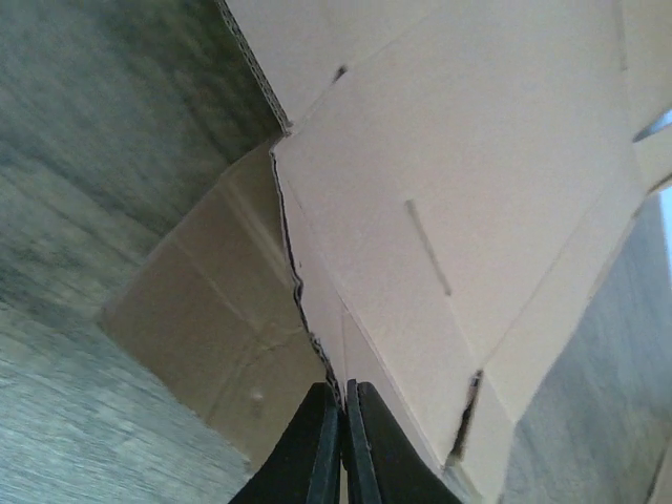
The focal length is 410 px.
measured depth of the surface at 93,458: 121 millimeters
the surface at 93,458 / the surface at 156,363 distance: 32 millimeters
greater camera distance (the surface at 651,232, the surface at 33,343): the surface at 651,232
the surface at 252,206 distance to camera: 137 millimeters
